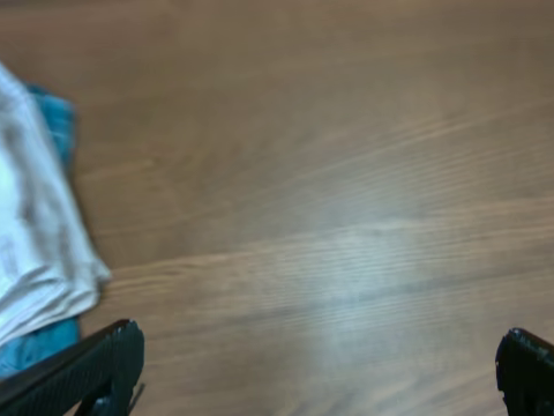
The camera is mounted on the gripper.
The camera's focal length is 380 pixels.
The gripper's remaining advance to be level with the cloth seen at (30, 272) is 7 inches.
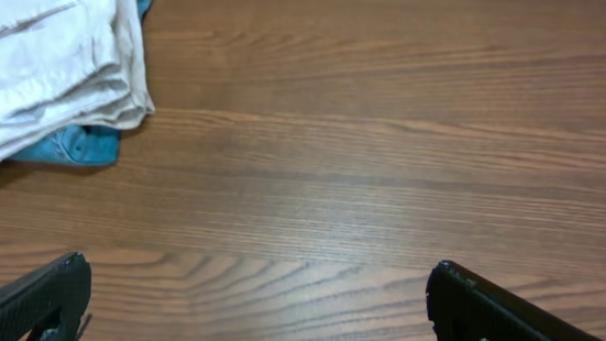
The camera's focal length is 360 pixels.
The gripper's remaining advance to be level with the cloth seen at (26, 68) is 11 inches.
